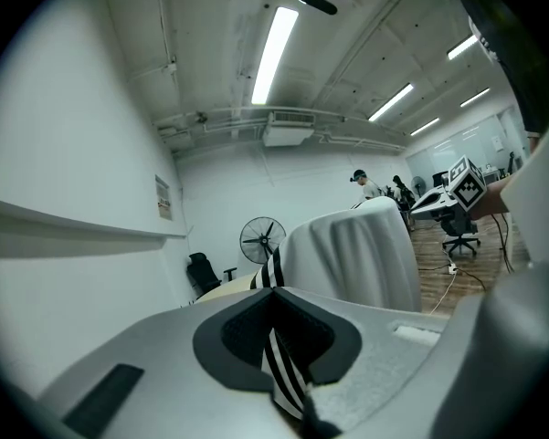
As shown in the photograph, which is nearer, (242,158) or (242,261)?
(242,261)

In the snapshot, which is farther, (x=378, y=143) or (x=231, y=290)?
(x=378, y=143)

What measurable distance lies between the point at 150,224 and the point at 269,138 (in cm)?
244.8

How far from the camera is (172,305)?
3.966 feet

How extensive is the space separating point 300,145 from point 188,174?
2.664 m

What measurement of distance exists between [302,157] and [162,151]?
9.561ft

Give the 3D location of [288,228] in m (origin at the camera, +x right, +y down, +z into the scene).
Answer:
(0.279, 0.187, 2.801)

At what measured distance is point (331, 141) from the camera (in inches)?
119.20

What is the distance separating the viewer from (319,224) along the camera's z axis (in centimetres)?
18.5

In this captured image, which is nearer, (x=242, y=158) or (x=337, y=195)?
(x=242, y=158)

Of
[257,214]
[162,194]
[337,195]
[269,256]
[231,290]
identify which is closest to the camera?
[231,290]

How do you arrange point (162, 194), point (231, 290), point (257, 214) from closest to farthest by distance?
1. point (231, 290)
2. point (162, 194)
3. point (257, 214)

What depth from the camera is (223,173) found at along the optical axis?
254.8 cm

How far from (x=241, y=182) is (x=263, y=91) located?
1645 millimetres

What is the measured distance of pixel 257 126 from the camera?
2.378m

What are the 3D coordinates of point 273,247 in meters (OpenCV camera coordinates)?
(-0.016, 0.486, 2.340)

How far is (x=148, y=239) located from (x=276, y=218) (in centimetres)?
212.0

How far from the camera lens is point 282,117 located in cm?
208.3

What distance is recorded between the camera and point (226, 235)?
241.1 cm

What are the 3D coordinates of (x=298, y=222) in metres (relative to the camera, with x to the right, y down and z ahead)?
(0.501, 0.059, 2.892)

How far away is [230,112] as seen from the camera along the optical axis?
1937 mm

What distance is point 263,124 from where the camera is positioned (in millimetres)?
2351

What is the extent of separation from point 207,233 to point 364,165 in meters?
4.875
